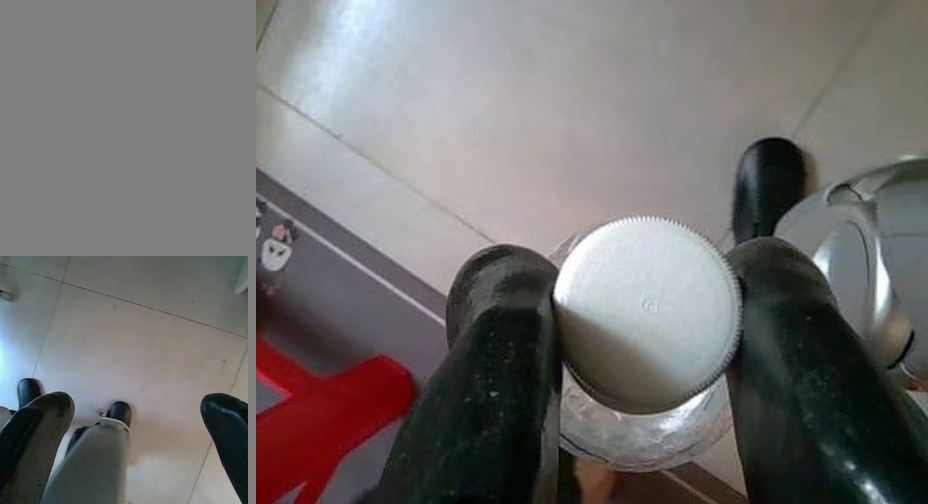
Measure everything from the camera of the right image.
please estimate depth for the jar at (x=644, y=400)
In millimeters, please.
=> 81 mm.
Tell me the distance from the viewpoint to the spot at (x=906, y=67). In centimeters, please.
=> 57.5 cm.
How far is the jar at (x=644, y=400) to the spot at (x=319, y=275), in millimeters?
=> 743 mm.
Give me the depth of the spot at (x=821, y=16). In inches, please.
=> 22.9 in.
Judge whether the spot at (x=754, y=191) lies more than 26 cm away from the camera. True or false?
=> True.
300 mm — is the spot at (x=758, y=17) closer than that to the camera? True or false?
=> False.
